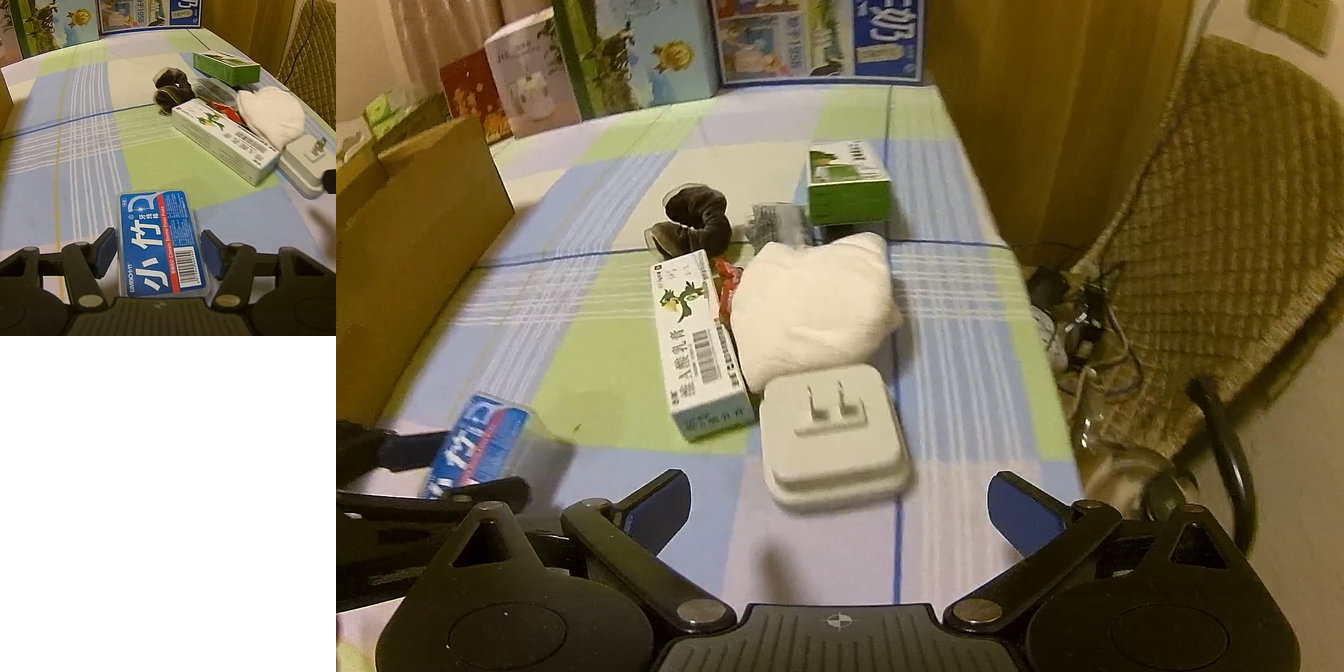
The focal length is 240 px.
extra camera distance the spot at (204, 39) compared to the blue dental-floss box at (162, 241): 15.2 in
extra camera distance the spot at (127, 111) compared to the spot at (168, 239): 6.6 in
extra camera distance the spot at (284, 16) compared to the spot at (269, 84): 13.5 in
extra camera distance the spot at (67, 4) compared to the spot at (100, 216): 8.3 in
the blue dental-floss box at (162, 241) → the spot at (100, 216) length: 3.4 in
